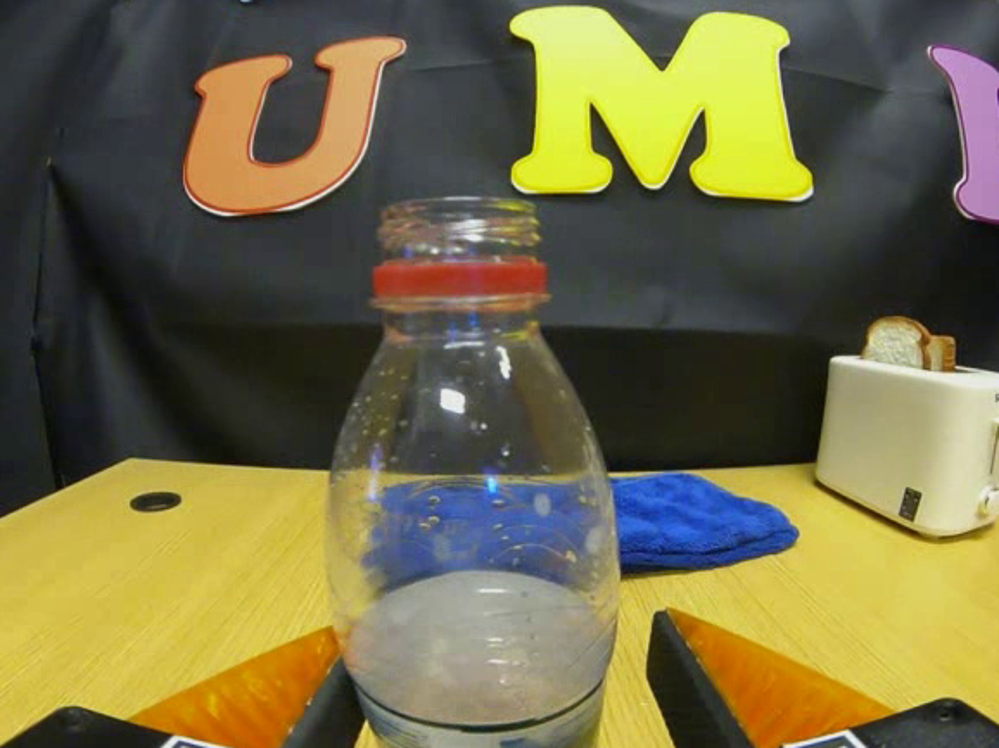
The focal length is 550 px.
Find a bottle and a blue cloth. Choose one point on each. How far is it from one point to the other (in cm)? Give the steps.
Bottle: at (467, 488), depth ≈ 8.9 cm
Blue cloth: at (690, 526), depth ≈ 37.8 cm
Offset in the image plane ≈ 16.1 cm
Depth offset = 37.8 − 8.9 = 28.9 cm
Straight-line distance = √(offset in the image plane² + depth offset²) = √(16.1² + 28.9²) = 33.1 cm
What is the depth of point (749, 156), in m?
0.512
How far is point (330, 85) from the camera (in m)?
0.523
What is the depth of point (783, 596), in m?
0.308
